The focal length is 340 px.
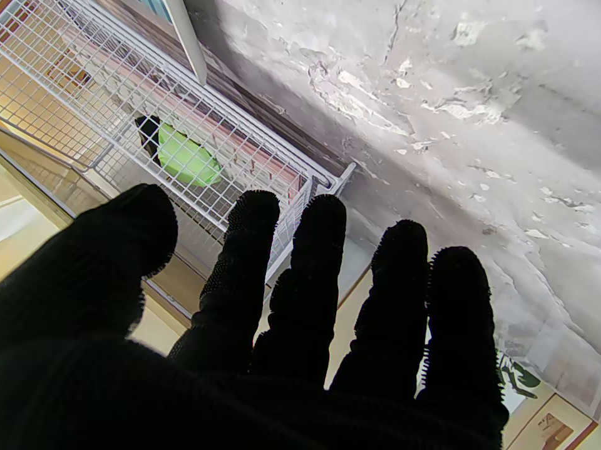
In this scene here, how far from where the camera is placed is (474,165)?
179 mm

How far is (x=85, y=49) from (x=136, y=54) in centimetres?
5.9

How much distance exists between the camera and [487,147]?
0.530 feet

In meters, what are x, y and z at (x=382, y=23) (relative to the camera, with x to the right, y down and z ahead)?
(0.032, -0.081, 0.141)

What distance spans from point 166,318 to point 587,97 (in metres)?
0.26

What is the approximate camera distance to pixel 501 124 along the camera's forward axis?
146 mm

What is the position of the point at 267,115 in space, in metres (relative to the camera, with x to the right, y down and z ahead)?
(-0.031, -0.099, 0.310)

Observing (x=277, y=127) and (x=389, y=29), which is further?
(x=277, y=127)

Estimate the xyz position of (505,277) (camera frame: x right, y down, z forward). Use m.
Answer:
(0.154, 0.040, 0.267)

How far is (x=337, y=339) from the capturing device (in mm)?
489

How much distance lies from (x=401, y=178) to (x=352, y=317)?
0.30m

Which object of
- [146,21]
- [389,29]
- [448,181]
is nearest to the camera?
[389,29]

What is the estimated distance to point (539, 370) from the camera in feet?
1.39

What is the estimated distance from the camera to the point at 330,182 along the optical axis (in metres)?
0.27

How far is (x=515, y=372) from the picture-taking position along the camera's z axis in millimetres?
513

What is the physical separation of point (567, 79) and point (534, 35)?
0.059 feet

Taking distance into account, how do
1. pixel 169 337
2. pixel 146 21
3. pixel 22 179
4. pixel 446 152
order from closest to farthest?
pixel 446 152 → pixel 22 179 → pixel 146 21 → pixel 169 337

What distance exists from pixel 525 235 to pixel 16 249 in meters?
0.66

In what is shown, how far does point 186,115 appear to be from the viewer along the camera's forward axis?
0.30 m

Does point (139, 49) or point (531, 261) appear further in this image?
point (139, 49)

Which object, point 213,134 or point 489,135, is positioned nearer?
point 489,135

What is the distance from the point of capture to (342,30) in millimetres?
159

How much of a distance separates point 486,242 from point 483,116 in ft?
0.38
